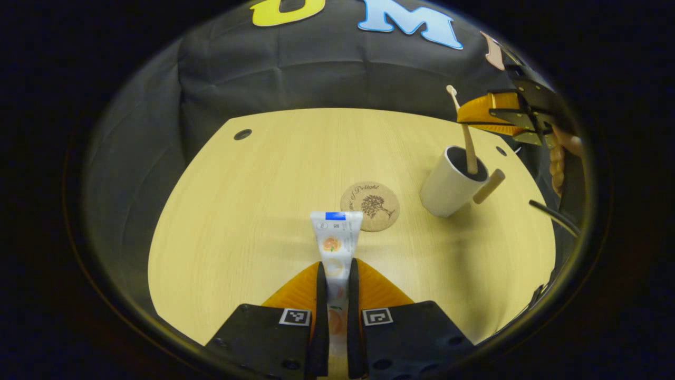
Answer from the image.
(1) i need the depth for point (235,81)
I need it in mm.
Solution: 457
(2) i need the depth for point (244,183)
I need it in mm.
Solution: 310
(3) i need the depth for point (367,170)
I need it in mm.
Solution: 335
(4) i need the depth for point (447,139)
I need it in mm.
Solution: 429
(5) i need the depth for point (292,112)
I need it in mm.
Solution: 514
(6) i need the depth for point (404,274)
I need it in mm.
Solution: 209
